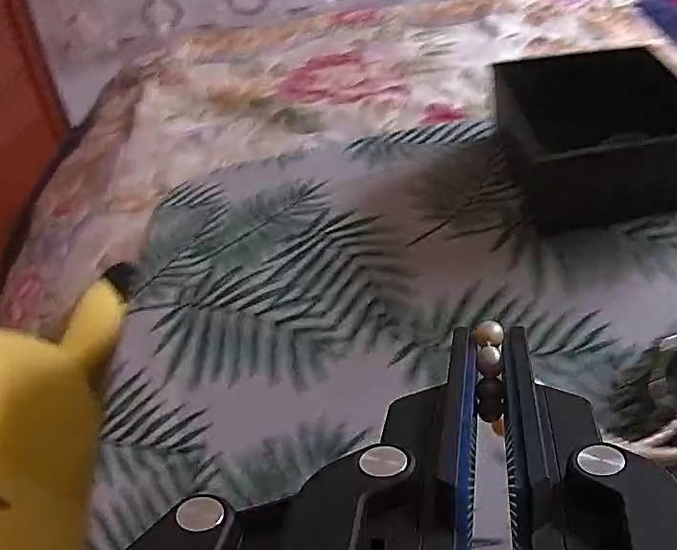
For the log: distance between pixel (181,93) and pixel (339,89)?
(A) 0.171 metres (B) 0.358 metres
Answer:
B
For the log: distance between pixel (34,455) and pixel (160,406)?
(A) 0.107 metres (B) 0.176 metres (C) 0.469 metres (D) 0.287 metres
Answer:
D
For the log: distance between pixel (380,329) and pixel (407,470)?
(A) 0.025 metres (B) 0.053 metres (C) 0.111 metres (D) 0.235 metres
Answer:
D
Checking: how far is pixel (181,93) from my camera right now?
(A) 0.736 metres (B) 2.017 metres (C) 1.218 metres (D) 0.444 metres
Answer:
C
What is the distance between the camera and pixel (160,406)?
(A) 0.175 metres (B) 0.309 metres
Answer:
B
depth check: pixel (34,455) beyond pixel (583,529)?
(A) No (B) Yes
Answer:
B
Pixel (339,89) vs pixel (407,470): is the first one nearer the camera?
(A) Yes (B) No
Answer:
B
